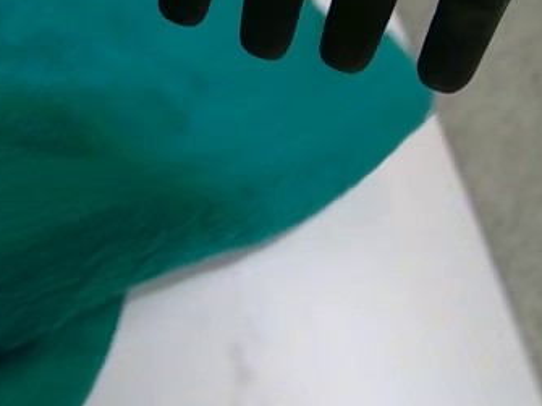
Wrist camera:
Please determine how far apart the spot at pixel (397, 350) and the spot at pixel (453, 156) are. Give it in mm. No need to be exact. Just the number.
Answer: 271
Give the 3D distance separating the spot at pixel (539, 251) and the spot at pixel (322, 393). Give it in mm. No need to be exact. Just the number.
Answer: 340
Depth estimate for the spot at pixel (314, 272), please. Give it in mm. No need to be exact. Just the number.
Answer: 346
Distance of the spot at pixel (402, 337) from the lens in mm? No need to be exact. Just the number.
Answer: 403
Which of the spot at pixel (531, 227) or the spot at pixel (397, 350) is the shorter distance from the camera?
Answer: spot at pixel (397, 350)
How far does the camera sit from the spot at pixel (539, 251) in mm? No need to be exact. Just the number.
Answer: 582
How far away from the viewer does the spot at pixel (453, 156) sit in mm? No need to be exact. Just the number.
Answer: 610
